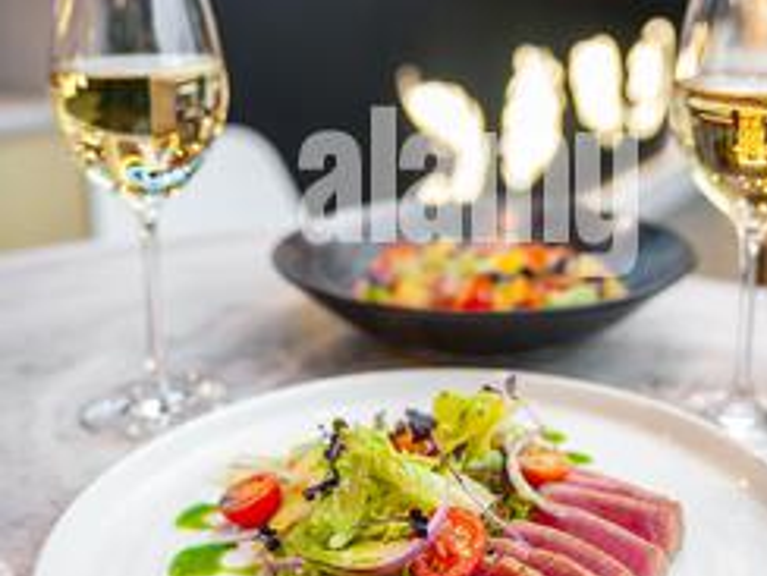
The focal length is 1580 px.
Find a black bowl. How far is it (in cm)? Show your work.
Position in the image: (476, 325)
Edge pixels: (275, 265), (689, 272)
Apparent size = √((689 - 275)² + (272 - 265)²) = 414 px
Physical size ≈ 21.3 cm
Distance = focal length · physical size / apparent size = 1580 · 21.3 / 414 = 81.3 cm
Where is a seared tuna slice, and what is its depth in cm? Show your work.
Position in the image: (623, 511)
Edge pixels: (545, 486), (680, 533)
Apparent size = √((680 - 545)² + (533 - 486)²) = 143 px
Physical size ≈ 5.4 cm
Distance = focal length · physical size / apparent size = 1580 · 5.4 / 143 = 59.7 cm
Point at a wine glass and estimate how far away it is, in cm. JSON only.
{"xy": [762, 127], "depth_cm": 74.4}
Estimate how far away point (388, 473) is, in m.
0.57
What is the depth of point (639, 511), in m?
0.60
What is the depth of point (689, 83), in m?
0.76
